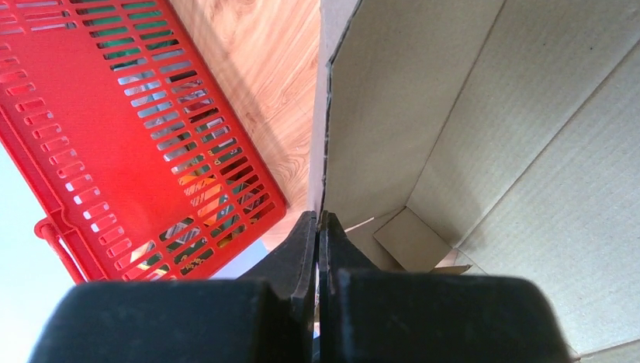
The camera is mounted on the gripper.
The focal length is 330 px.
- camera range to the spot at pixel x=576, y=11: 14.3 centimetres
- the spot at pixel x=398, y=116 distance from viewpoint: 17.5 centimetres
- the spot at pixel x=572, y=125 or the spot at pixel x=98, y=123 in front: The spot at pixel x=572, y=125
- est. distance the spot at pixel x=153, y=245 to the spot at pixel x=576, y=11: 39.9 centimetres
